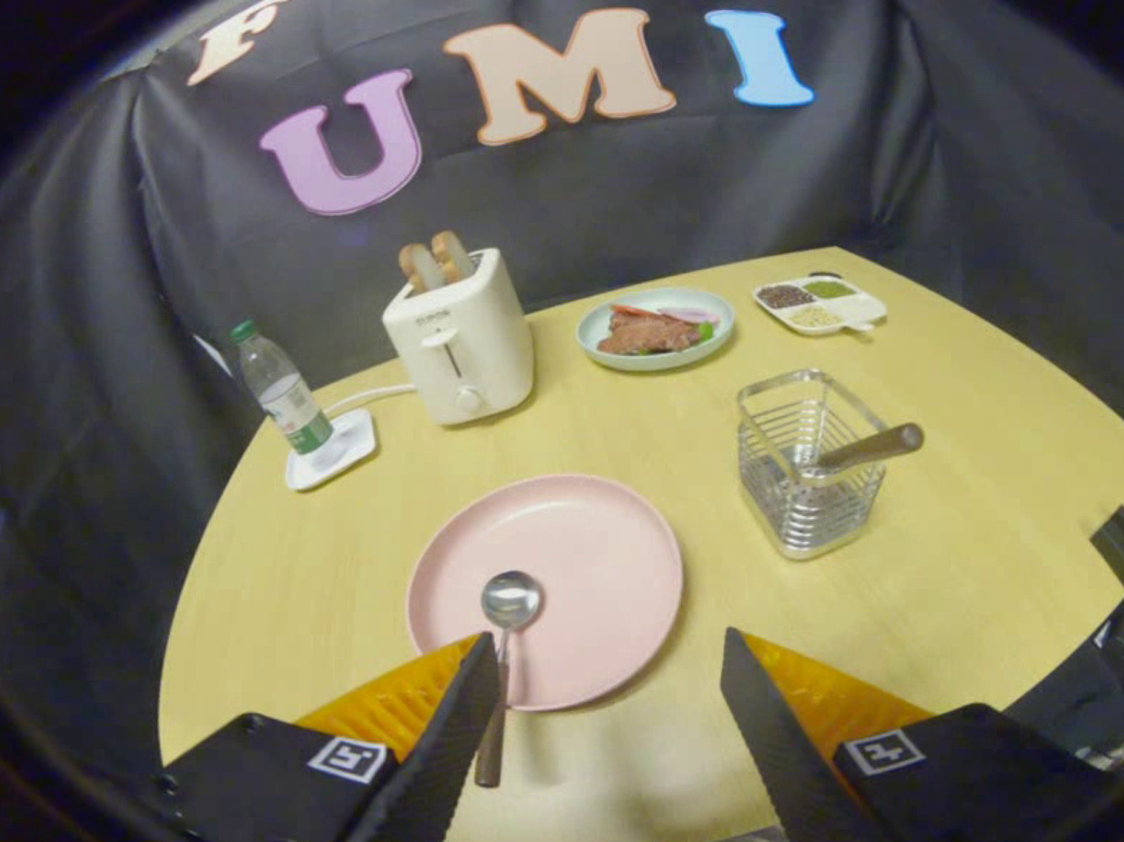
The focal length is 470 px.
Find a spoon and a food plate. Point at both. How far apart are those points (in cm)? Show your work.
Spoon: pixel (509, 595), depth ≈ 32.1 cm
Food plate: pixel (655, 299), depth ≈ 64.6 cm
Gap across the image ≈ 40.3 cm
Depth gap = 64.6 - 32.1 = 32.5 cm
Distance = √(gap across the image² + depth gap²) = √(40.3² + 32.5²) = 51.8 cm
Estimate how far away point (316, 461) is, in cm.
51.0
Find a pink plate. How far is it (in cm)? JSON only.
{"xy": [559, 528], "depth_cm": 37.1}
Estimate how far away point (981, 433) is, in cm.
35.6
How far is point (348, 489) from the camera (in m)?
0.479
